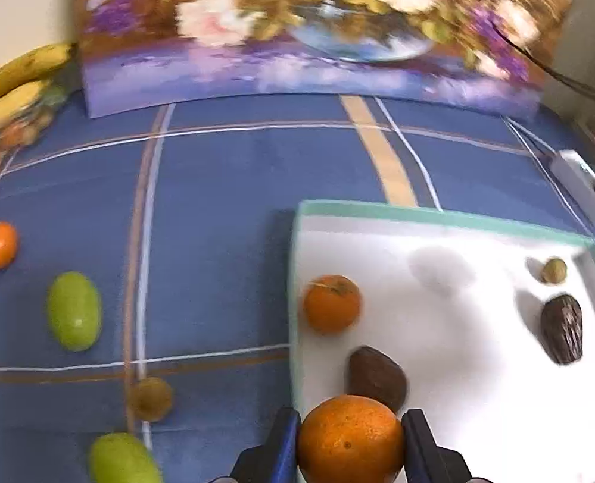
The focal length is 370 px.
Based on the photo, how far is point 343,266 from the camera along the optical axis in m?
0.254

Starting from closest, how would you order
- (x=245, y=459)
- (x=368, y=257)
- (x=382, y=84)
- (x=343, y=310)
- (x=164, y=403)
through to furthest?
(x=245, y=459) < (x=164, y=403) < (x=343, y=310) < (x=368, y=257) < (x=382, y=84)

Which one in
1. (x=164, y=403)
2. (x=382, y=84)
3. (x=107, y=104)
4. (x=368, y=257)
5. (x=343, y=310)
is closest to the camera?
(x=164, y=403)

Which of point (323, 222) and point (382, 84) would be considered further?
point (382, 84)

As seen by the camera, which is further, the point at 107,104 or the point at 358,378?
the point at 107,104

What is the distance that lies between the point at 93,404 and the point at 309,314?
147mm

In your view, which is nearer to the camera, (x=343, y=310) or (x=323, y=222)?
(x=343, y=310)

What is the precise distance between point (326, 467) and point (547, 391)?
215mm

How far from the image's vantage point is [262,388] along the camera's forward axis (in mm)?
201

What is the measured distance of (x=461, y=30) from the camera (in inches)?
14.27

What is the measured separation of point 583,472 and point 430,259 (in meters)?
0.208

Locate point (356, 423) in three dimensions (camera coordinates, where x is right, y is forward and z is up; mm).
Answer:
(16, 91, -50)

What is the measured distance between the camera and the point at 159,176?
0.300 meters

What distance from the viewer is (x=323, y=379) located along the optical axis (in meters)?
0.203

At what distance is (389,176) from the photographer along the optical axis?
0.315 metres

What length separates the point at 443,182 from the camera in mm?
322

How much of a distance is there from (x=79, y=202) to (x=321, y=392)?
0.256 meters

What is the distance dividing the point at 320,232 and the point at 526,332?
0.577 ft

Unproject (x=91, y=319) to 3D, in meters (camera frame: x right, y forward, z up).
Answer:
(-0.129, 0.198, -0.041)

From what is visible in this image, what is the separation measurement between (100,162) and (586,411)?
47.5cm

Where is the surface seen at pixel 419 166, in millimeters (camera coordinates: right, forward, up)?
(113, 331, 75)

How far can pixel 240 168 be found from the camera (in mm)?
309

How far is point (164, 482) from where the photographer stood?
0.529ft
